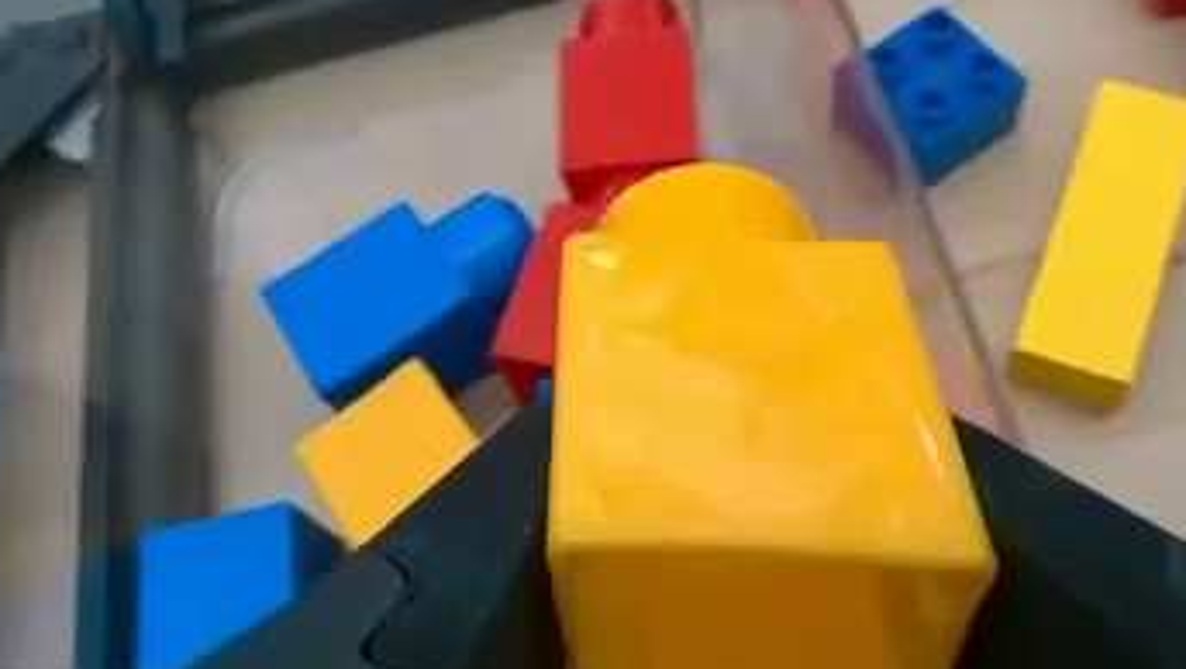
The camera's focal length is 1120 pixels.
The yellow bar width? A rough figure will do.
~26 mm
Say the depth of the blue brick at pixel (936, 91). A rough figure will do.
~261 mm
Depth estimate for the yellow brick at pixel (753, 491), please. A rough figure will do.
~80 mm
